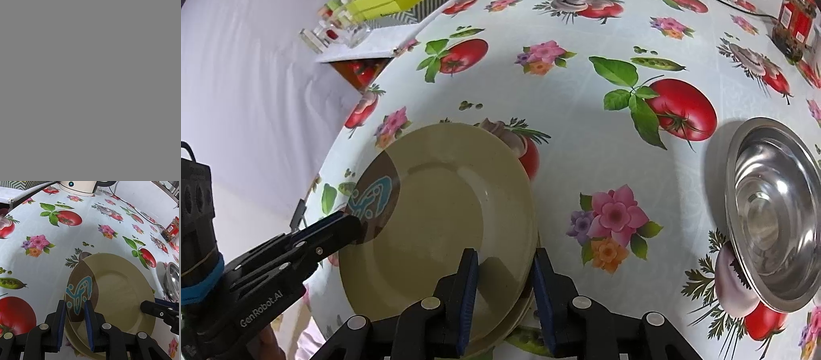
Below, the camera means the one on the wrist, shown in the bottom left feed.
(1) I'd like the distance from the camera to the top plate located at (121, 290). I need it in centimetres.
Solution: about 17.2 centimetres
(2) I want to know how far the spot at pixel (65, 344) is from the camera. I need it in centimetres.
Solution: about 13.2 centimetres
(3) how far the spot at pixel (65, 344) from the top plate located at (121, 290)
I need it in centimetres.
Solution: about 11.1 centimetres
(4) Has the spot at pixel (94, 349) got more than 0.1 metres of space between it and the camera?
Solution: no
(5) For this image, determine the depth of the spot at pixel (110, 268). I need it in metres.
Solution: about 0.177 metres
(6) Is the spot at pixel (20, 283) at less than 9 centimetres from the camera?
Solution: no
